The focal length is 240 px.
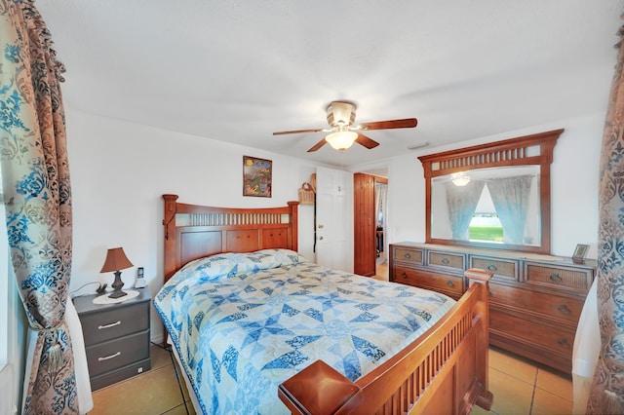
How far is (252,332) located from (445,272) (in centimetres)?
242

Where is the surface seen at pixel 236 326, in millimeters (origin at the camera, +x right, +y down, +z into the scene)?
(-434, 686, 1355)

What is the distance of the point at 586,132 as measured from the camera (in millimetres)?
2293

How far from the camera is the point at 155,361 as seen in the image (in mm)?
2244

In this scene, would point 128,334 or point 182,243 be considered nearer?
point 128,334

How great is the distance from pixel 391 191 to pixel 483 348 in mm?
2531

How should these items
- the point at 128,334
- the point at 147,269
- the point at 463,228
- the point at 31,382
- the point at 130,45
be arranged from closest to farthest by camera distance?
the point at 31,382 < the point at 130,45 < the point at 128,334 < the point at 147,269 < the point at 463,228

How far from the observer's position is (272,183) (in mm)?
3592

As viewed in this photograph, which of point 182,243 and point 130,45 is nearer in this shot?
point 130,45

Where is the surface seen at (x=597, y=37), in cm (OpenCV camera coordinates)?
(154, -92, 128)

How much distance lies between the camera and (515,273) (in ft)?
7.60

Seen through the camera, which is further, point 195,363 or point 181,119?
point 181,119

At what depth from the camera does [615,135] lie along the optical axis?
897 millimetres

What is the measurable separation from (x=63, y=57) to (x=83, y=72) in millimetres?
163

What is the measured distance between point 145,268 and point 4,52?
2148mm

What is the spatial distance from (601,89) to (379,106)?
1.65m

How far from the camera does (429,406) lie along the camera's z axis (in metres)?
1.12

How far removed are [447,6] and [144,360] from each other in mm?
3285

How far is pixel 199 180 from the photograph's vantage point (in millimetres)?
2916

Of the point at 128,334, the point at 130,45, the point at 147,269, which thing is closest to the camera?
the point at 130,45

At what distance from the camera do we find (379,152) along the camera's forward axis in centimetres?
362

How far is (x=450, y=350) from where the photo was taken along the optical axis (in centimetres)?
130

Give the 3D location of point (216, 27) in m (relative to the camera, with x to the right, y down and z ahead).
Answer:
(-0.50, -0.94, 1.23)
